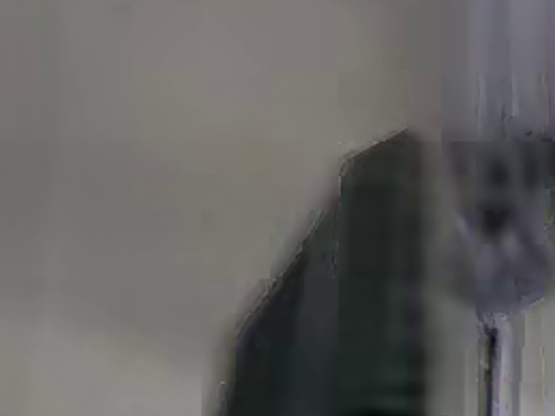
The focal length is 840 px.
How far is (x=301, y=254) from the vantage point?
0.256 ft

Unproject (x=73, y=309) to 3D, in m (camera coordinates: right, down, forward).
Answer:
(-0.027, 0.013, 0.119)

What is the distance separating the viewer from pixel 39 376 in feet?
0.399

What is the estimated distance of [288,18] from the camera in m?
0.105

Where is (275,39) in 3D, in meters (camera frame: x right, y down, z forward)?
(0.000, -0.021, 0.106)

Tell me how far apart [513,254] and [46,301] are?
0.063 meters

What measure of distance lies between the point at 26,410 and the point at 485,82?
7.6 centimetres

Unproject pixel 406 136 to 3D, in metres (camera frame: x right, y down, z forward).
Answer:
(0.015, -0.009, 0.100)

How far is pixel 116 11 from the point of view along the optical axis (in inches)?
4.41

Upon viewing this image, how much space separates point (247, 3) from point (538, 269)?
0.049 m

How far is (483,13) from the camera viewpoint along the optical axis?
9.6cm

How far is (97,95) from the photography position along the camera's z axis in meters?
0.114

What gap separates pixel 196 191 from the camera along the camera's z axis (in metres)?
0.112

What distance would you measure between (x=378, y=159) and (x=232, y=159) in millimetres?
25

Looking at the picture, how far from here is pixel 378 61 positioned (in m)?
0.102

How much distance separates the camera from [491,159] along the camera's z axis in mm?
96
